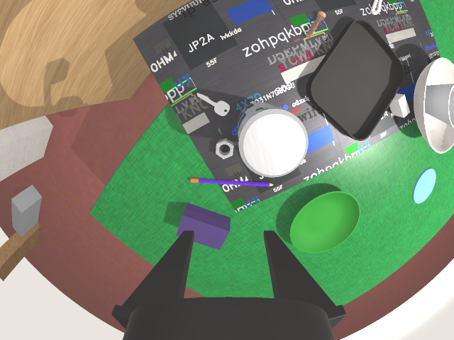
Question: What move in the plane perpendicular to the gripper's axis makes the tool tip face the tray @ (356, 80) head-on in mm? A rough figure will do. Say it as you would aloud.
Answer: right two hundred three millimetres, up one hundred twenty-eight millimetres

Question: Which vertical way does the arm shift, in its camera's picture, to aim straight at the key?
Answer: up

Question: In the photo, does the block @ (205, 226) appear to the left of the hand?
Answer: yes

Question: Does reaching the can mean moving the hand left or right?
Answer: right

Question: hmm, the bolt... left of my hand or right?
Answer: right

